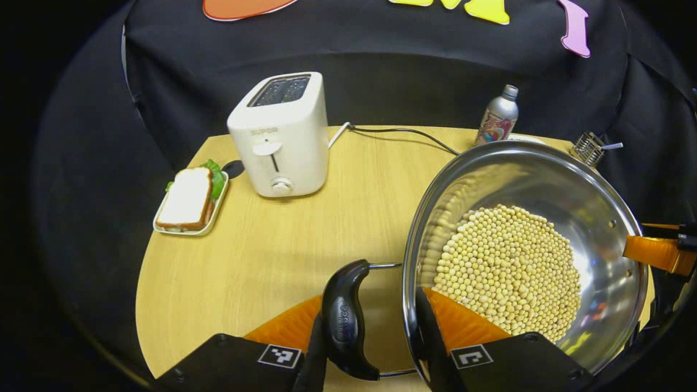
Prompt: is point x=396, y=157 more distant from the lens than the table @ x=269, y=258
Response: yes

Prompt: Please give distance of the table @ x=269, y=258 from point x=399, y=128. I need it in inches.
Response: The distance separating the table @ x=269, y=258 and point x=399, y=128 is roughly 14.9 inches.

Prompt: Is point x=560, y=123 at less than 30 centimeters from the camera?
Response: no

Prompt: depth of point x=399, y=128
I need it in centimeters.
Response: From the lens, point x=399, y=128 is about 46.8 centimeters away.

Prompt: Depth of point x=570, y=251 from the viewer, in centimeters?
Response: Point x=570, y=251 sits 15.2 centimeters from the camera.

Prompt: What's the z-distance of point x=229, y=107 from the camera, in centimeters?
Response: The camera sees point x=229, y=107 at a depth of 50.9 centimeters.

